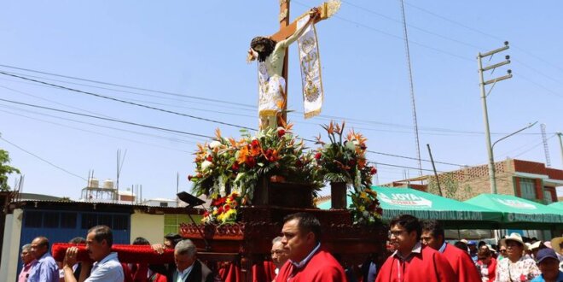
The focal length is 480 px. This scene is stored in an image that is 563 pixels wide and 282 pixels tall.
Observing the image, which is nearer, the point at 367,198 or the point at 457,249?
the point at 457,249

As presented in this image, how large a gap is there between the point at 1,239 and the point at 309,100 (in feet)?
30.5

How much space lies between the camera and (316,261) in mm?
2770

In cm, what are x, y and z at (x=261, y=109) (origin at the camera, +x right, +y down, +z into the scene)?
(-28, -43, 659)

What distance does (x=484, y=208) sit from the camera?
12.9 metres

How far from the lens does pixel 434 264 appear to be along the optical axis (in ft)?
11.6

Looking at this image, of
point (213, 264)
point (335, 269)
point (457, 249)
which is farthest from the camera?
point (213, 264)

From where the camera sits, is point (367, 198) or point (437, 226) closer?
point (437, 226)

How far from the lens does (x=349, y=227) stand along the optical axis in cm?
526

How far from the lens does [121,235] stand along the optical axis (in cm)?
1509

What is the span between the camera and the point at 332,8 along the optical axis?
6.64 m

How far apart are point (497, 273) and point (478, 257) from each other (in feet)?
7.25

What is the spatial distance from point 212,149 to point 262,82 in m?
1.68

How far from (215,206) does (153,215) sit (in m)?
11.8

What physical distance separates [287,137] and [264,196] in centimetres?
76

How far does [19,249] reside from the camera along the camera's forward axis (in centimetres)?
1310

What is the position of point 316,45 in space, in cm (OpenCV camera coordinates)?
(49, -134, 671)

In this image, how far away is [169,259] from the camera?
462 cm

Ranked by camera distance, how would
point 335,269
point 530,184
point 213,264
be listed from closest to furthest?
point 335,269 → point 213,264 → point 530,184

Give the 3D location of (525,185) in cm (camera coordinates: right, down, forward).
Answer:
(1488, 273, 2897)

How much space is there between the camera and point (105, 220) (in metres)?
14.7

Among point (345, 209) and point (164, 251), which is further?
point (345, 209)

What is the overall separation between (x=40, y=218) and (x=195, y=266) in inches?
435
